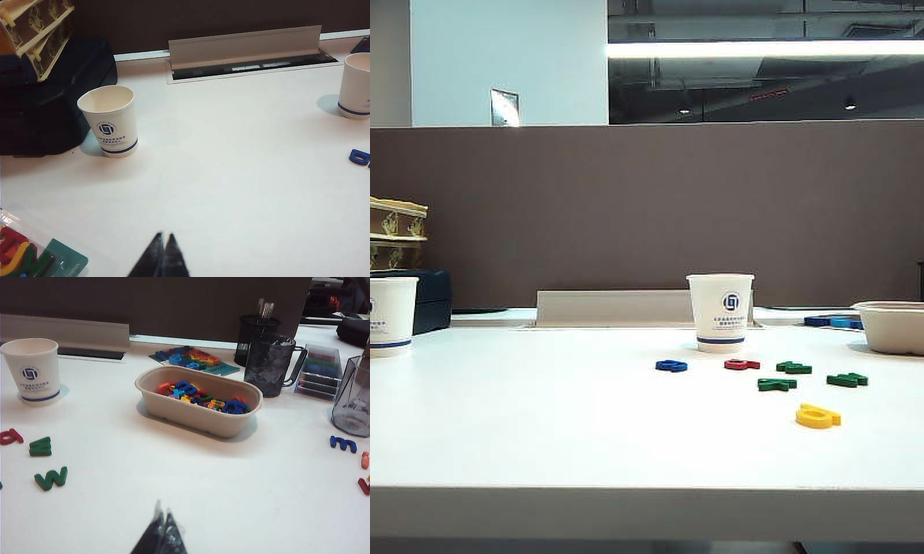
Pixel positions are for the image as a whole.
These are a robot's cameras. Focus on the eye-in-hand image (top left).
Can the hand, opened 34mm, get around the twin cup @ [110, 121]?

No.

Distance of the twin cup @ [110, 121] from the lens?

Approx. 0.334m.

